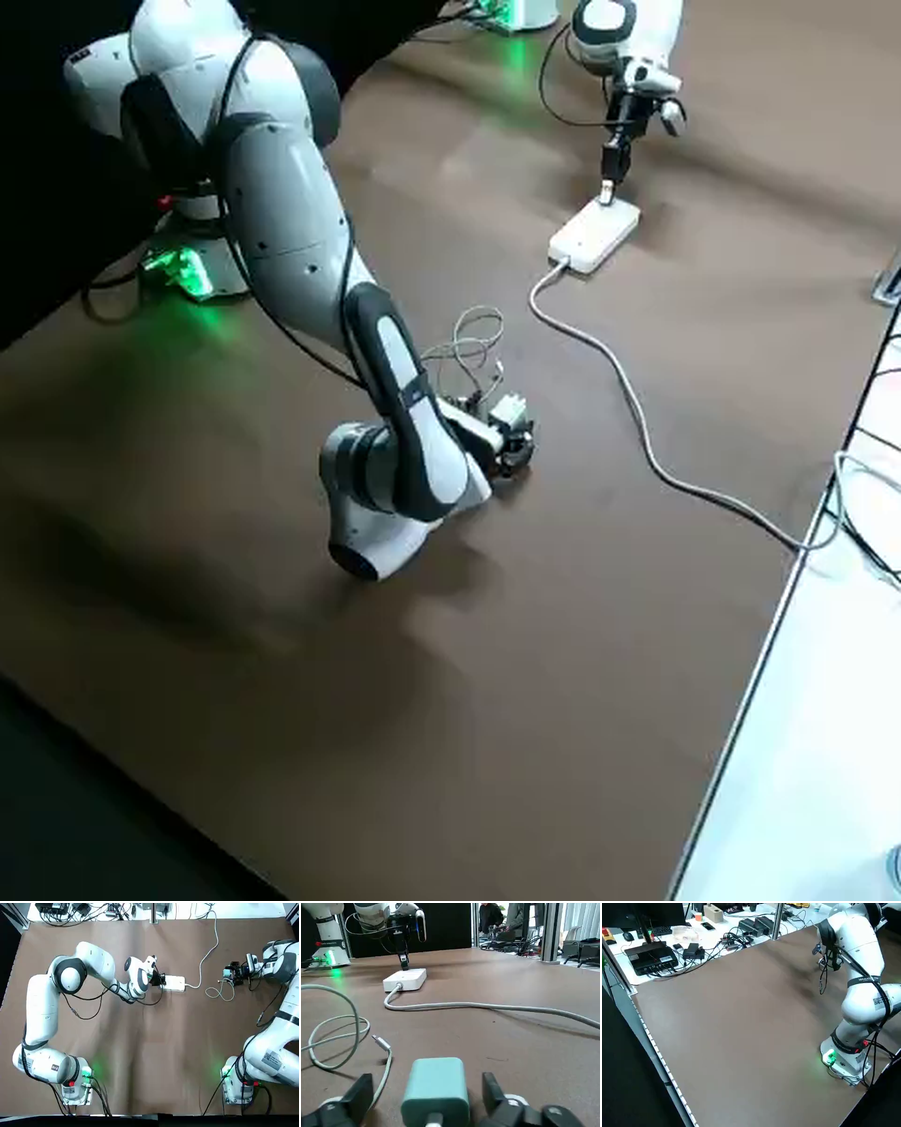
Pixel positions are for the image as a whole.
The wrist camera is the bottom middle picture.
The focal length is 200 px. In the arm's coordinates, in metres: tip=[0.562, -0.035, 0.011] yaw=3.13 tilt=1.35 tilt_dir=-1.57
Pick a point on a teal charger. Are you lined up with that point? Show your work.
Teal charger: pixel (434, 1083)
Going straight down, the gripper lands at: (429, 1075)
Gap right in the image ~ 0.006 m
Gap up in the image ~ -0.024 m
Image right, in the arm's axes = (cos(yaw), sin(yaw)) = (cos(3.13), sin(3.13)) = (-1.000, 0.012)
Image up, in the arm's axes = (-sin(yaw), cos(yaw)) = (-0.012, -1.000)
Move = gap right * image right + gap up * image up = 0.006 * (-1.000, 0.012) + (-0.024) * (-0.012, -1.000) = (-0.006, 0.024) m
Goal = tip + move = (0.562, -0.035) + (-0.006, 0.024) = (0.556, -0.011) m
Length of the move = sqrt((-0.006)**2 + 0.024**2) = 0.025 m
Lined up (within 0.02 m)? 0.025 >= 0.02, so no
